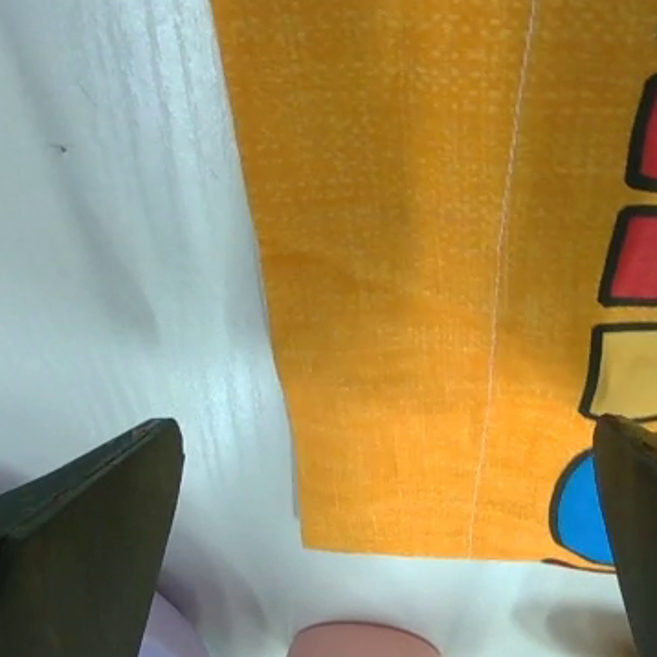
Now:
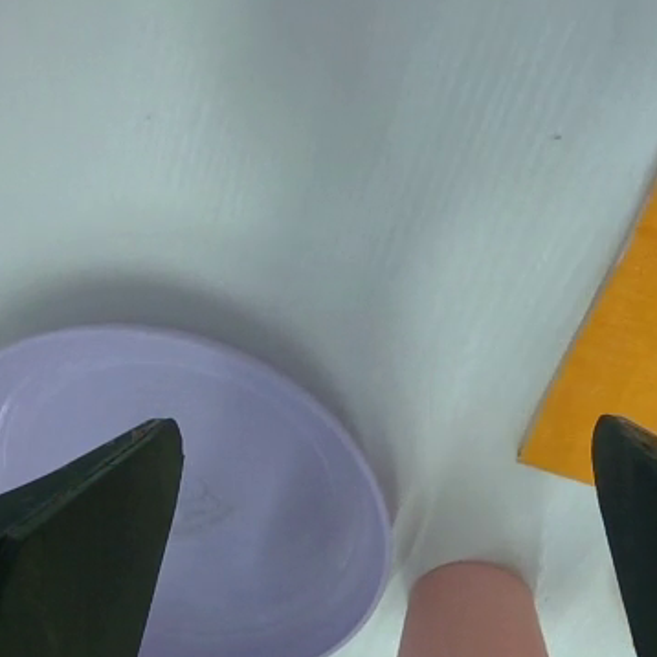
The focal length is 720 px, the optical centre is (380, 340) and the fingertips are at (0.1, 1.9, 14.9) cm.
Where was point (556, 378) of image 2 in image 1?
[290, 462]
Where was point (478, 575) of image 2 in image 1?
[351, 632]
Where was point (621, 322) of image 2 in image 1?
[328, 391]
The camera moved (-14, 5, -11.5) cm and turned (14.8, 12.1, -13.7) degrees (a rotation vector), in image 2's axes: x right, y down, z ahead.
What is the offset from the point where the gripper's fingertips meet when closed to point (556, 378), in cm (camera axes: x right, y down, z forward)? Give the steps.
Same point in image 1: (290, 462)
Lens distortion: small
Without the rotation = (290, 462) rotated by (-14.8, -12.1, 13.7) degrees = (60, 630)
Parallax in x = 60 - 556 = -496 px
Pixels from centre = 60 - 380 = -320 px
Depth = (focal length * move right - pixels from centre * move ahead) / parallax = (720 * (-14) - (-320) * (-11.5)) / (-496) = (-10080 - 3680) / (-496) = -13760 / (-496) = 27.7 cm
Right of the camera = (x - centre x) * depth / focal length = (556 - 380) * 27.7 / 720 = 6.8 cm
Down from the camera = (y - centre y) * depth / focal length = (378 - 340) * 27.7 / 720 = 1.5 cm
From the fingertips = (right, down, depth) - fingertips = (6.8, 1.5, 27.7) - (0.1, 1.9, 14.9) = (6.7, -0.4, 12.8) cm
If I closed now, would that point be between the fingertips? no
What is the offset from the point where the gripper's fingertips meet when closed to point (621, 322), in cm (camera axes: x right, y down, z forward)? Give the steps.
Same point in image 1: (328, 391)
Lens distortion: small
Without the rotation = (328, 391) rotated by (-14.8, -12.1, 13.7) degrees = (128, 556)
Parallax in x = 128 - 621 = -493 px
Pixels from centre = 128 - 380 = -252 px
Depth = (focal length * move right - pixels from centre * move ahead) / parallax = (720 * (-14) - (-252) * (-11.5)) / (-493) = (-10080 - 2898) / (-493) = -12978 / (-493) = 26.3 cm
Right of the camera = (x - centre x) * depth / focal length = (621 - 380) * 26.3 / 720 = 8.8 cm
Down from the camera = (y - centre y) * depth / focal length = (322 - 340) * 26.3 / 720 = -0.7 cm
From the fingertips = (right, down, depth) - fingertips = (8.8, -0.7, 26.3) - (0.1, 1.9, 14.9) = (8.7, -2.6, 11.4) cm
If I closed now, would that point be between the fingertips? no
